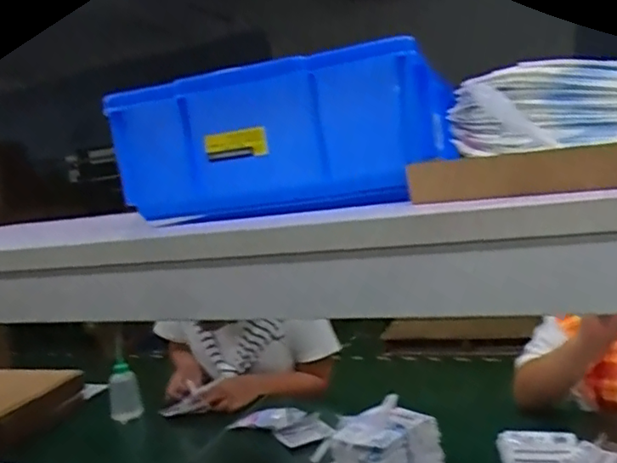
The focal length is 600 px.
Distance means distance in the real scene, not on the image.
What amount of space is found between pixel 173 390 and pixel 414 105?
1028 millimetres

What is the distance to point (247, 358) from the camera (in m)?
1.404

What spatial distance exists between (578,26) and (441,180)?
394mm

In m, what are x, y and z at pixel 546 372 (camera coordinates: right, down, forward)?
(0.405, 0.239, 1.022)

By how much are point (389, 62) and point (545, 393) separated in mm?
830

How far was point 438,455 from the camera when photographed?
932mm

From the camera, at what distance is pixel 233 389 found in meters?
1.297

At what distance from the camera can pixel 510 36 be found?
66.1 centimetres

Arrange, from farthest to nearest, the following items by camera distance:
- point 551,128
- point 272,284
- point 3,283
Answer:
point 272,284, point 3,283, point 551,128

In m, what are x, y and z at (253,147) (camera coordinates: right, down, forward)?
(-0.040, -0.062, 0.444)

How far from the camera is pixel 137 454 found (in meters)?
1.298

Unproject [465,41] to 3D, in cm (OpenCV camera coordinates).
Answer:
(17.3, -21.0, 66.4)

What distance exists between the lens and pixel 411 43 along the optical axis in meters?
0.407

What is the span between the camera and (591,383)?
1.132 meters

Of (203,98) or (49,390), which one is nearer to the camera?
(203,98)

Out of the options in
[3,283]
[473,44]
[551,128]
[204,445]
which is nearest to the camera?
[551,128]

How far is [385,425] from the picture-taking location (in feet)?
3.137

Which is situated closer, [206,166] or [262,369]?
[206,166]

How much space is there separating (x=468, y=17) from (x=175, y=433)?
41.05 inches

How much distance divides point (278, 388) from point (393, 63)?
113.6 centimetres

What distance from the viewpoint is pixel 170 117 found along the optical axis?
17.94 inches

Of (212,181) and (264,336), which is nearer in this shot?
(212,181)

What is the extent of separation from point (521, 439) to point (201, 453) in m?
0.542
